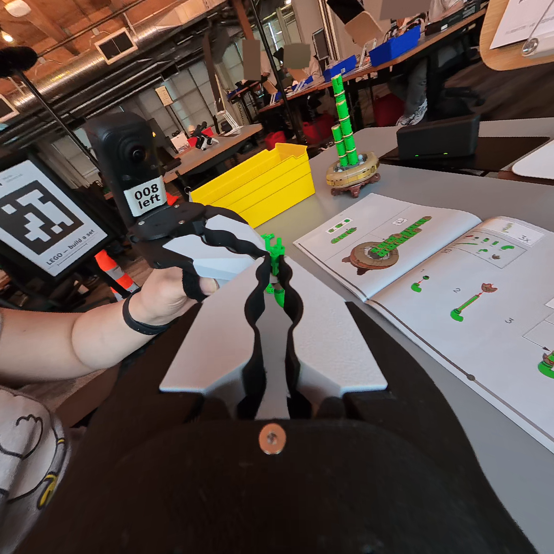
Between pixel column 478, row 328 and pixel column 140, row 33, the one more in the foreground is pixel column 478, row 328.
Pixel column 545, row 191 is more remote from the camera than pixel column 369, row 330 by 19 centimeters.
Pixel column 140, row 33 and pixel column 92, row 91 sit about 152 centimeters from each other.
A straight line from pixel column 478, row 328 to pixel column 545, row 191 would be 22 centimeters long.
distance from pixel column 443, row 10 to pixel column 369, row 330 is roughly 291 centimeters
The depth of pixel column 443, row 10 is 176 centimeters.
